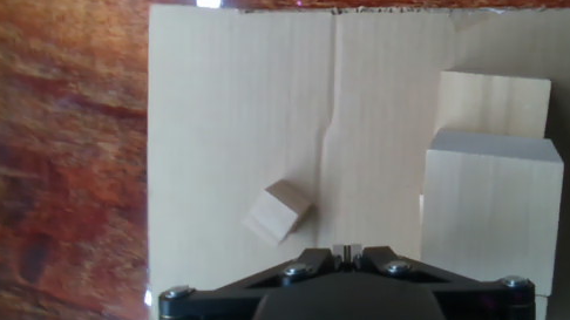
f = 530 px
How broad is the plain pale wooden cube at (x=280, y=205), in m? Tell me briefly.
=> The plain pale wooden cube at (x=280, y=205) measures 0.032 meters across.
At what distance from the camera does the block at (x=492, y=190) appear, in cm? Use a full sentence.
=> Seen from the camera, the block at (x=492, y=190) lies at a depth of 23.8 centimeters.
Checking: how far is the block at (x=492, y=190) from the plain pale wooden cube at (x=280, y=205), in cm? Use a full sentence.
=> The distance from the block at (x=492, y=190) to the plain pale wooden cube at (x=280, y=205) is 16.9 centimeters.
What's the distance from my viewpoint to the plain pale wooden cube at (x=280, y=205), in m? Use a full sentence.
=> In this image, the depth of the plain pale wooden cube at (x=280, y=205) is roughly 0.361 meters.
